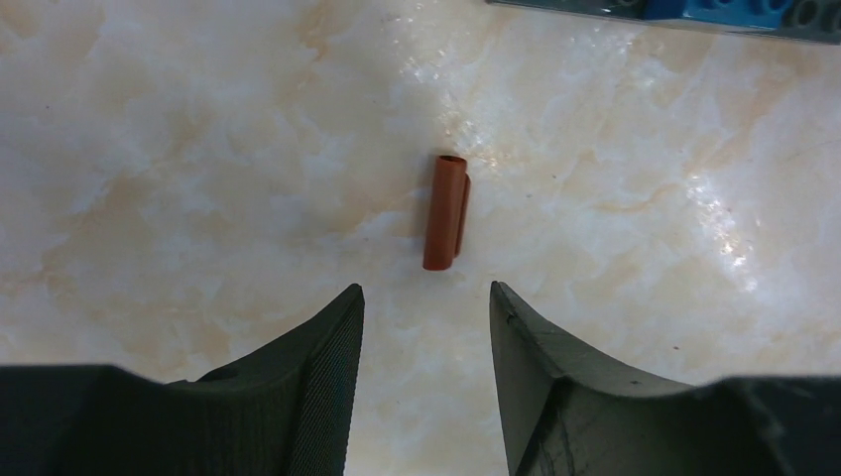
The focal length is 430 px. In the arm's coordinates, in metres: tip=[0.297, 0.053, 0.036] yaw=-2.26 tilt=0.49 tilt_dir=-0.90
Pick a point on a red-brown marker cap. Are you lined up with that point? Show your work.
Red-brown marker cap: at (450, 182)
Where the gripper would land: (422, 269)
Error right in the picture ~ 0.010 m
Error up in the picture ~ 0.035 m
Picture right, in the arm's axes = (cos(yaw), sin(yaw)) = (cos(-2.26), sin(-2.26)) = (-0.636, -0.772)
Picture up, in the arm's axes = (-sin(yaw), cos(yaw)) = (0.772, -0.636)
Move = error right * picture right + error up * picture up = 0.010 * (-0.636, -0.772) + 0.035 * (0.772, -0.636) = (0.021, -0.030) m
New position = tip + move = (0.297, 0.053) + (0.021, -0.030) = (0.318, 0.023) m
Length of the move = sqrt(0.021**2 + (-0.030)**2) = 0.037 m
Lined up (within 0.02 m)? 0.037 >= 0.02, so no
